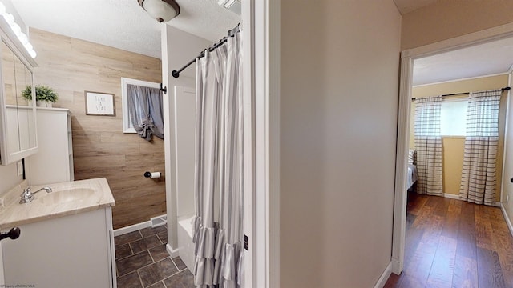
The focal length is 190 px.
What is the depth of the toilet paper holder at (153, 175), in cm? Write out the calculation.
Edge pixels: (143, 175), (161, 175)
Actual size ≈ 25.2 cm
Size in pixels = 161 - 143 = 18 px
Depth = focal length * actual size / size in pixels = 190 * 25.2 / 18 = 266.0 cm
